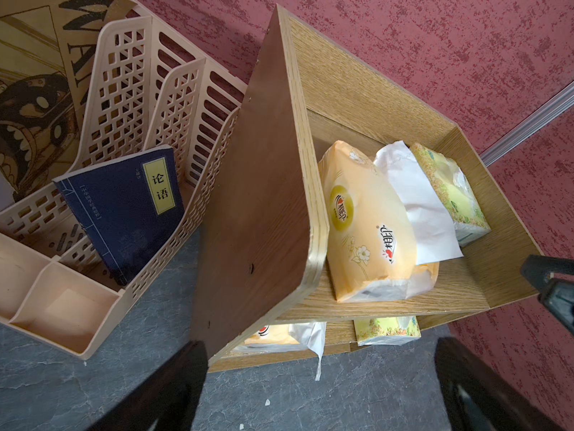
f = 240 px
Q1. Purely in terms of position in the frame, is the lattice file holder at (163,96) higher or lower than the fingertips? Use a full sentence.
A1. In the frame, the lattice file holder at (163,96) appears higher than the fingertips.

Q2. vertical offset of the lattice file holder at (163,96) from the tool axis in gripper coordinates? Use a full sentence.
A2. The gripper's vertical error to the lattice file holder at (163,96), expressed in its own frame, is 74 mm up.

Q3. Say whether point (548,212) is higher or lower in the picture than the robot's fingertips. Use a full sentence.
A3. In the picture, point (548,212) appears higher than the robot's fingertips.

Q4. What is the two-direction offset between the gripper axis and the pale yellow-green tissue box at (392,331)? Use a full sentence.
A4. To center the pale yellow-green tissue box at (392,331) on the tool axis, the gripper moves 99 mm to the right and 201 mm down.

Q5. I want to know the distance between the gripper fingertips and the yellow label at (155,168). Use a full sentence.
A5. The Euclidean distance from the gripper fingertips to the yellow label at (155,168) is 372 mm.

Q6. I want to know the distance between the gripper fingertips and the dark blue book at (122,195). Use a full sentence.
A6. The Euclidean distance from the gripper fingertips to the dark blue book at (122,195) is 369 mm.

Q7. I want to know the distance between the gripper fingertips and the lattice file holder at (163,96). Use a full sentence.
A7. The Euclidean distance from the gripper fingertips to the lattice file holder at (163,96) is 351 mm.

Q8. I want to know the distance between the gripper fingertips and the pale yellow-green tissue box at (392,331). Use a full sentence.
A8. The Euclidean distance from the gripper fingertips to the pale yellow-green tissue box at (392,331) is 280 mm.

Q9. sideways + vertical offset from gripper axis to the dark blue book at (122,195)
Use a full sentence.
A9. In the tool frame, pointing the fingers straight at the dark blue book at (122,195) calls for a shift of 274 mm to the left and 40 mm down.

